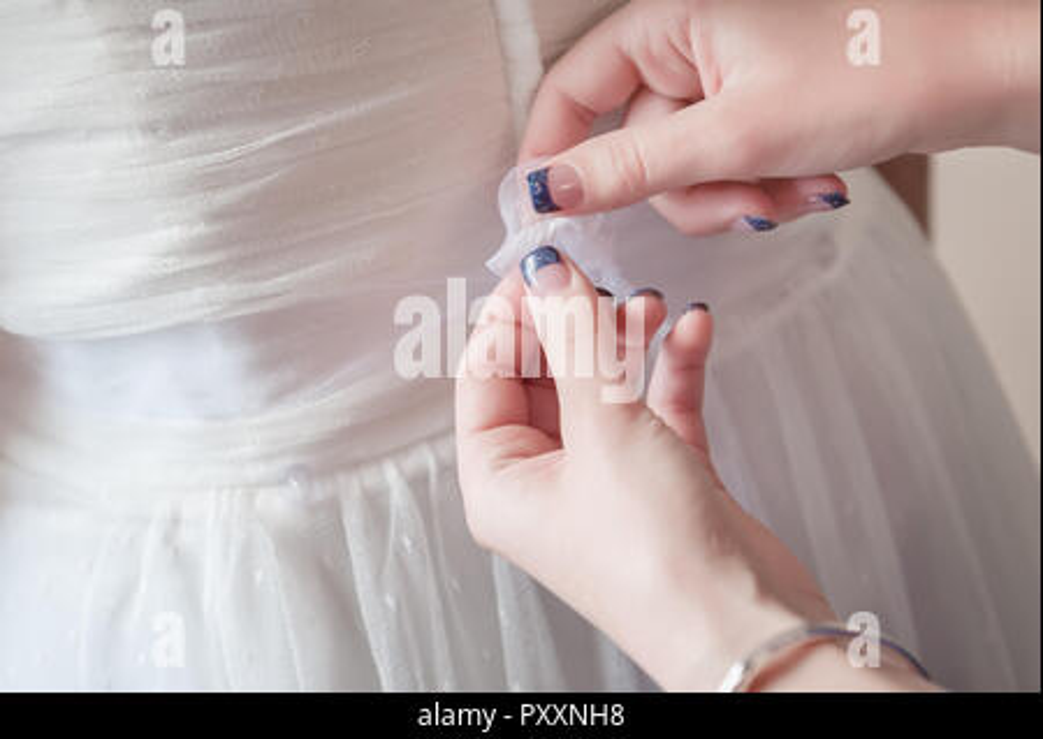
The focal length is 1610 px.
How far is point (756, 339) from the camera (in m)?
0.644
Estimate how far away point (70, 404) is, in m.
0.601
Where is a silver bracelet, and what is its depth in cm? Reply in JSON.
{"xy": [800, 640], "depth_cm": 45.8}
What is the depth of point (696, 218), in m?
0.580
